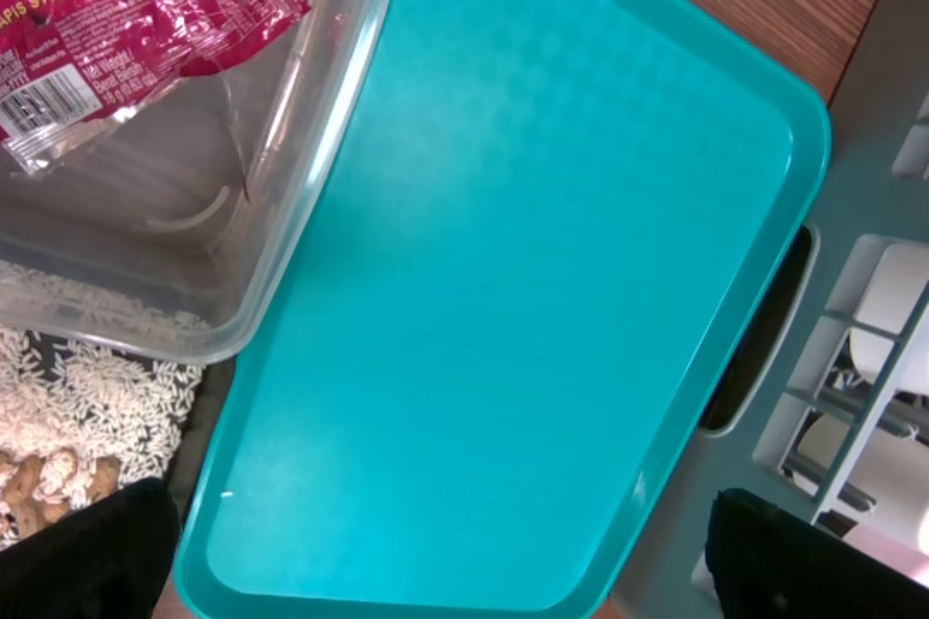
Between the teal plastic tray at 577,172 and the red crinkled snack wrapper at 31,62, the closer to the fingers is the red crinkled snack wrapper.
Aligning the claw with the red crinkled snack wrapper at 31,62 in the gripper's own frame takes 14.5 cm to the left and 6.5 cm up.
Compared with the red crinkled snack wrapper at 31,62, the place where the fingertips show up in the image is lower.
